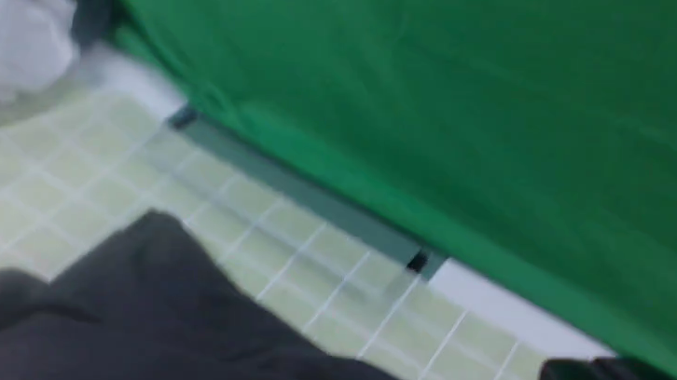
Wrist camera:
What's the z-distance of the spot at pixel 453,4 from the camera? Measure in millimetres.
around 641mm
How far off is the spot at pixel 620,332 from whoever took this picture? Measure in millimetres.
around 708mm
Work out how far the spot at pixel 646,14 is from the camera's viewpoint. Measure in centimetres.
around 56.2cm
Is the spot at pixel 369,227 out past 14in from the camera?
yes
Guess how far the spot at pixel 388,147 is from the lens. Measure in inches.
around 30.0in
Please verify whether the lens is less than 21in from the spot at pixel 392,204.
no
